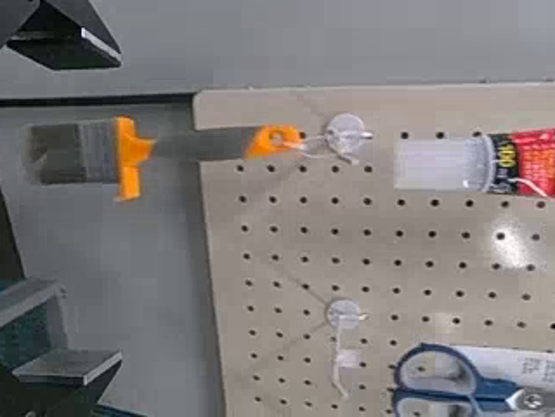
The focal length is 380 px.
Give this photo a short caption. Tools and supplies by a pegboard
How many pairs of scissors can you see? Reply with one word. One
What's the depth of the brush seen at (110,153) in this frame? Give it in centimeters. No need to be exact. Just the number. 30
Estimate how far from the lens the red glue tube seen at (543,165) is. Give it in centimeters. No need to be exact. Just the number. 20
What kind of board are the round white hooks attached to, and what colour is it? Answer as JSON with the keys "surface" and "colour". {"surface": "pegboard", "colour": "beige"}
